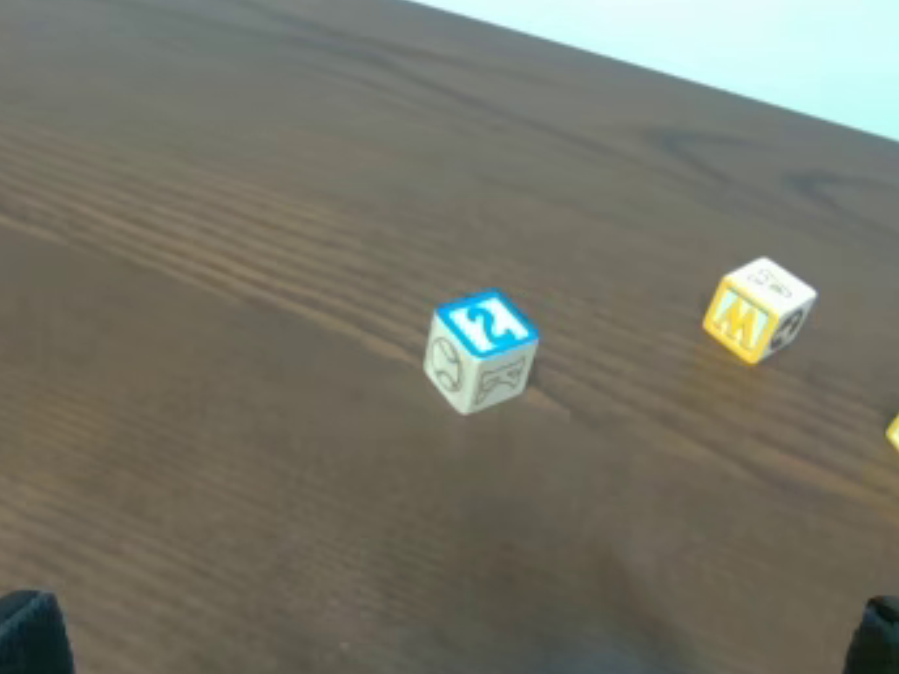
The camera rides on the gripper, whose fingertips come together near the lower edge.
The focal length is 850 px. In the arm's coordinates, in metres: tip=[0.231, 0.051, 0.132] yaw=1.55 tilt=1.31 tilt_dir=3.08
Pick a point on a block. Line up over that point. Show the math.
Block: pixel (482, 340)
Where the gripper would land: below the image
Offset right in the image ≈ 0.028 m
Offset up in the image ≈ 0.179 m
Image right, in the arm's axes = (cos(yaw), sin(yaw)) = (cos(1.55), sin(1.55)) = (0.021, 1.000)
Image up, in the arm's axes = (-sin(yaw), cos(yaw)) = (-1.000, 0.021)
Move = offset right × image right + offset up × image up = 0.028 × (0.021, 1.000) + 0.179 × (-1.000, 0.021) = (-0.178, 0.032) m
Target = tip + move = (0.231, 0.051) + (-0.178, 0.032) = (0.053, 0.083) m
Length of the move = √((-0.178)² + 0.032²) = 0.181 m
Lined up already (within 0.02 m)? 0.181 ≥ 0.02, so no
